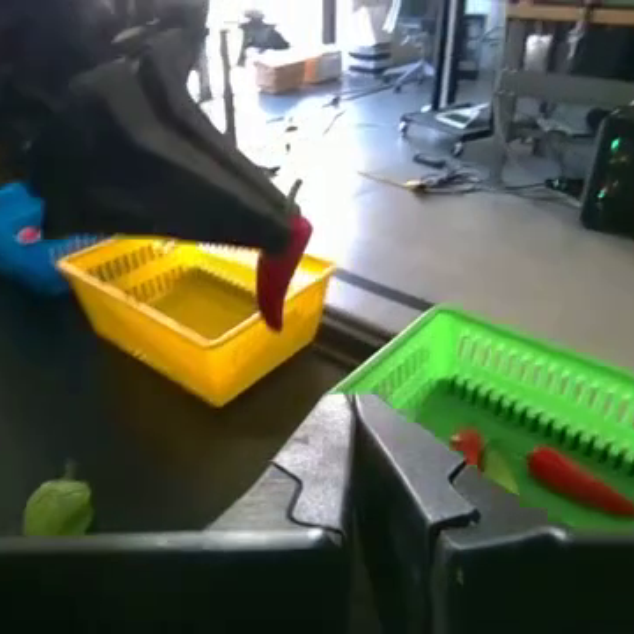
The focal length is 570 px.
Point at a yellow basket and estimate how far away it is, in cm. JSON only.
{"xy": [162, 289], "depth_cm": 43.2}
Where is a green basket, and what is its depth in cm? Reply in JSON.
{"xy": [464, 375], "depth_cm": 32.0}
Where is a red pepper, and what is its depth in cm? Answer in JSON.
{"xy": [553, 469], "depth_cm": 27.3}
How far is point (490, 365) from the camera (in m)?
0.307
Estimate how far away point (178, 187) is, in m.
0.182
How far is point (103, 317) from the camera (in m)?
0.370
